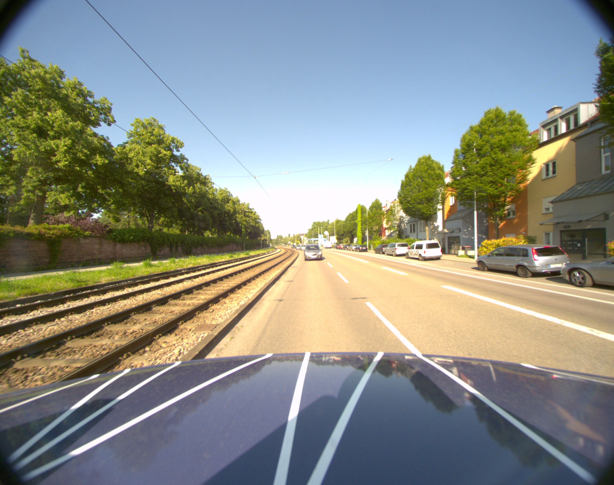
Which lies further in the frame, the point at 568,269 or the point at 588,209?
the point at 588,209

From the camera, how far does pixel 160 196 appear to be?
26831 millimetres

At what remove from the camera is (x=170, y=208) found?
2729cm

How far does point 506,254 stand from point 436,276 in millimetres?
4038

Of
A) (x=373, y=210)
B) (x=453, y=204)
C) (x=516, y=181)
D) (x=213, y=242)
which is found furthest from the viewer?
(x=373, y=210)

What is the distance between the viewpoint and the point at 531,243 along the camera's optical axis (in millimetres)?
14624

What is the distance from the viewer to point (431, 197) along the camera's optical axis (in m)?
25.6

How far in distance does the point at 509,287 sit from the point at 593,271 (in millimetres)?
2750

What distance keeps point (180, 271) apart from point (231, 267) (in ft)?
13.9

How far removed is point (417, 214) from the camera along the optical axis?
28281 millimetres

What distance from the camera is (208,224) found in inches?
1439

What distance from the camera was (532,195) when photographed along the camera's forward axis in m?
17.8

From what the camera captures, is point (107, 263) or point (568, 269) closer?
point (568, 269)

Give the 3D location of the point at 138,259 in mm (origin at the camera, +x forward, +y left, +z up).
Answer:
(19526, 15323, -1347)

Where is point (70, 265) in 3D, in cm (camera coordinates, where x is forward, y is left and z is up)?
(1385, 1524, -132)

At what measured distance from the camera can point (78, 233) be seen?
14340mm

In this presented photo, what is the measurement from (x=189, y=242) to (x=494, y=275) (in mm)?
30203

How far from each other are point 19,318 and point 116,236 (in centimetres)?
1425

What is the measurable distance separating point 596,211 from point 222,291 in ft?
65.1

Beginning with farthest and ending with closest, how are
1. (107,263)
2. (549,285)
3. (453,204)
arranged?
(453,204) > (107,263) > (549,285)

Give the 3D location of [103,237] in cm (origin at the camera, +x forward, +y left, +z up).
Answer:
(1602, 1518, 54)

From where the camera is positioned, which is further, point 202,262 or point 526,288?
point 202,262

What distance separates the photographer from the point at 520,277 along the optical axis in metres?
10.4
